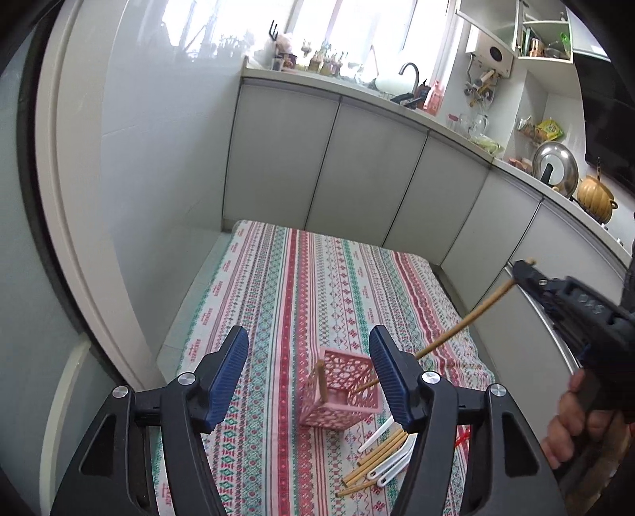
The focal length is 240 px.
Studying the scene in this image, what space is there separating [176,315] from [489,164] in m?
1.526

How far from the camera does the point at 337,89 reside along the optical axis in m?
0.752

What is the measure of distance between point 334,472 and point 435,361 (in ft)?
0.959

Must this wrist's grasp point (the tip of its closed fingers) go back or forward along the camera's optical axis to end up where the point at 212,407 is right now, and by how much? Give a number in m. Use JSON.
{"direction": "back", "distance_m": 0.065}

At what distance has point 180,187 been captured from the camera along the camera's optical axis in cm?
57.4

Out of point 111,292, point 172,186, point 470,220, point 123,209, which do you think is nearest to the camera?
point 111,292

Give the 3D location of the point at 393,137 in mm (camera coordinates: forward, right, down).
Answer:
(878, 350, -547)

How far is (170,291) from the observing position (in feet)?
2.128

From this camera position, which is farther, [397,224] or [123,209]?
[397,224]

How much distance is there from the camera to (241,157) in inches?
36.75

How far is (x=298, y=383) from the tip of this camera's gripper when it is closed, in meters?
0.246

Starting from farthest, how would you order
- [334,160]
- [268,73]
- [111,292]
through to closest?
[334,160] → [268,73] → [111,292]

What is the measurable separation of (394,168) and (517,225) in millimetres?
609

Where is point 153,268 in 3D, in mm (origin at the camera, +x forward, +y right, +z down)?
(512, -386, 2)

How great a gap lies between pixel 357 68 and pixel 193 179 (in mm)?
1281

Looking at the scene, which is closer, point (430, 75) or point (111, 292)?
point (111, 292)

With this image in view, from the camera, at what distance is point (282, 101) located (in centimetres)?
79.1

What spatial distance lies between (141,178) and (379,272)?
601 mm

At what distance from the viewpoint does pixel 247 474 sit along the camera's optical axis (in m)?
0.210

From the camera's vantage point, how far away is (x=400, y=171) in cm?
96.9

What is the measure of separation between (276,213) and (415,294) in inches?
29.08

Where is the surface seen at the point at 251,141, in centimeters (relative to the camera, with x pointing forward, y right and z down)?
(89.3, -24.6, -52.2)

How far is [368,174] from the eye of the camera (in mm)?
982

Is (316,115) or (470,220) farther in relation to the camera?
(470,220)

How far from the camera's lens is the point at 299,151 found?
0.925 m

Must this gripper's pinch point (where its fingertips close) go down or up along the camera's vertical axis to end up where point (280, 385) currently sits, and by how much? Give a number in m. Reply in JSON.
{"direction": "down", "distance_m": 0.135}

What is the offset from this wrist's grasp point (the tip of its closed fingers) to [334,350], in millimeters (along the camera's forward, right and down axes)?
(147, 29, 63)
